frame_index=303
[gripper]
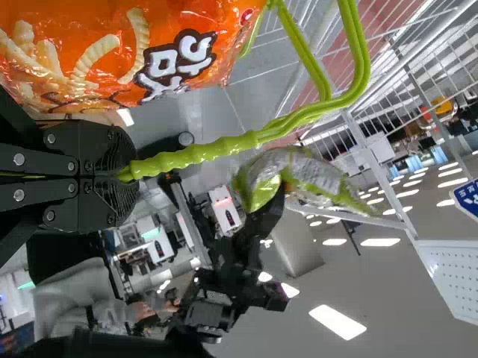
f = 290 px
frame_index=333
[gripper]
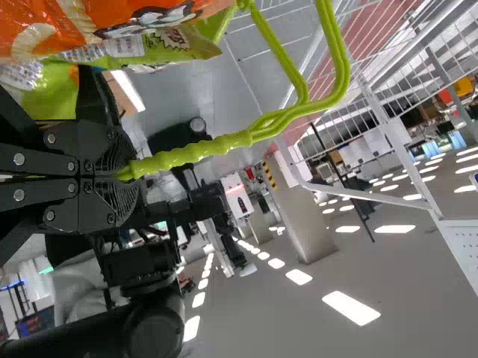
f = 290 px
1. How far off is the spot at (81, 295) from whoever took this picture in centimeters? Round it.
About 139 centimetres
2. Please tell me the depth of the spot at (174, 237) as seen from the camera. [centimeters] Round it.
About 37 centimetres
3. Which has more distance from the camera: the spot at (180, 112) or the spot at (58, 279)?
The spot at (180, 112)
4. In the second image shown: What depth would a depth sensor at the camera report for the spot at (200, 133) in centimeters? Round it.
About 279 centimetres
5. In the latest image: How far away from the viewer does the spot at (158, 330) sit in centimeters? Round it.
About 33 centimetres
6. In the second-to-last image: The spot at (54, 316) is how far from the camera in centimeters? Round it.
About 133 centimetres
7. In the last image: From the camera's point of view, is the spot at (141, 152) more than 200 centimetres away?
Yep
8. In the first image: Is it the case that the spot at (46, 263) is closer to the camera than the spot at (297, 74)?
Nope
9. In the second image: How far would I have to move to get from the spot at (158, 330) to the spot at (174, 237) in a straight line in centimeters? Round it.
About 11 centimetres
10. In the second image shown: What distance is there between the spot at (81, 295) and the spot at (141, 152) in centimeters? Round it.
About 182 centimetres
